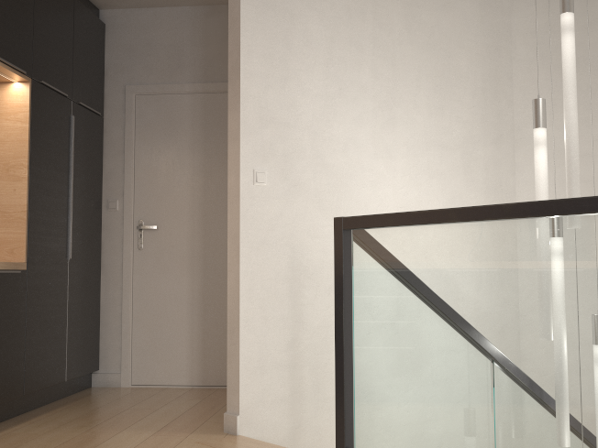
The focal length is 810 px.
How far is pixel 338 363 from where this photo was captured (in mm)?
3148

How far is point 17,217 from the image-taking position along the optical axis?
455 centimetres

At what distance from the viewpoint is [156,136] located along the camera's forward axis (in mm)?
5758

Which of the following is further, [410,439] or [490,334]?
[410,439]

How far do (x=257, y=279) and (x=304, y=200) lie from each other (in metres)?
0.52

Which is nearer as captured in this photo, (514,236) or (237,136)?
(514,236)

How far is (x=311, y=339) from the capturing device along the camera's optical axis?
4293 mm

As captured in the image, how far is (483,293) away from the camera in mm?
2651

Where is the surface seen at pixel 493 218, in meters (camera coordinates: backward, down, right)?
(-2.60, -0.02, 0.62)

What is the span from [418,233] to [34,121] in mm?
2697

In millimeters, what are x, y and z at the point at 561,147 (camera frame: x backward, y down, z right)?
(-5460, -518, 1765)

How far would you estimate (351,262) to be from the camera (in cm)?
318

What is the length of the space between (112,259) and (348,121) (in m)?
2.16

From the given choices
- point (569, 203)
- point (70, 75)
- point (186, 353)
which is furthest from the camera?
point (186, 353)

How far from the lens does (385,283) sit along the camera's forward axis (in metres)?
3.00

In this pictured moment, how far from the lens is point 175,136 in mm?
5744

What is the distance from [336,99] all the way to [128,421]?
2.07 meters

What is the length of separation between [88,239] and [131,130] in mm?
853

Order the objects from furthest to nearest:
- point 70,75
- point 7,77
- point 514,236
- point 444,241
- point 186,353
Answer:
point 186,353, point 70,75, point 7,77, point 444,241, point 514,236

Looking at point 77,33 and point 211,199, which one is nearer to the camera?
point 77,33

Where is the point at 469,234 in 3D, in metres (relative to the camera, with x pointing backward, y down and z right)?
(-2.71, 0.04, 0.56)

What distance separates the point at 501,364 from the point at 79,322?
11.3 feet

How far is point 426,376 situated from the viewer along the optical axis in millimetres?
2829
